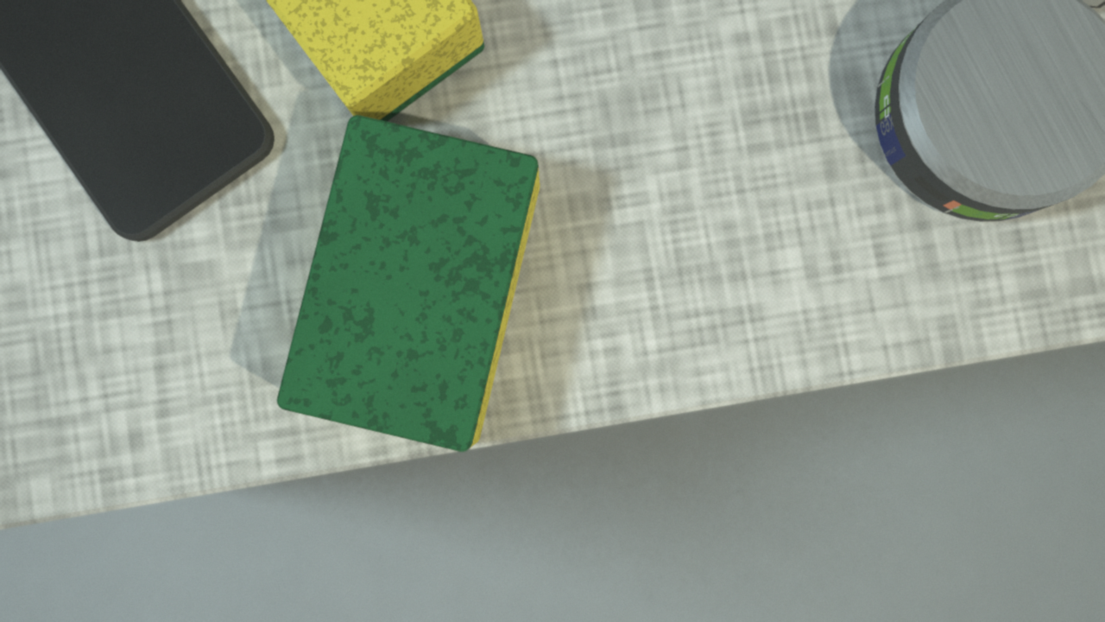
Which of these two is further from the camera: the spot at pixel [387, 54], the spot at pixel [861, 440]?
Between the spot at pixel [387, 54] and the spot at pixel [861, 440], the more distant from the lens is the spot at pixel [861, 440].
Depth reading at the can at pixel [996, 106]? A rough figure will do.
In camera coordinates, the can at pixel [996, 106] has a depth of 33 cm.
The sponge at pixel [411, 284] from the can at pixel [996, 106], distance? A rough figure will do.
Measured point to point, the sponge at pixel [411, 284] and the can at pixel [996, 106] are 22 cm apart.
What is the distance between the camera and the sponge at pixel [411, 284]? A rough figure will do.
Looking through the camera, the sponge at pixel [411, 284] is about 32 cm away.
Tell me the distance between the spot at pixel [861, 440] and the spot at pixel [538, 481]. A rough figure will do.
The spot at pixel [538, 481] lies at a distance from the spot at pixel [861, 440] of about 44 cm.
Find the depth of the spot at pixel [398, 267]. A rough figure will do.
From the viewpoint of this photo, the spot at pixel [398, 267] is 32 cm away.
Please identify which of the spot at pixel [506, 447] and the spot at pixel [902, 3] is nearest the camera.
Comparing the spot at pixel [506, 447] with the spot at pixel [902, 3], the nearer to the camera is the spot at pixel [902, 3].
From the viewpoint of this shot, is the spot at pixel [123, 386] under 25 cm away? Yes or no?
No
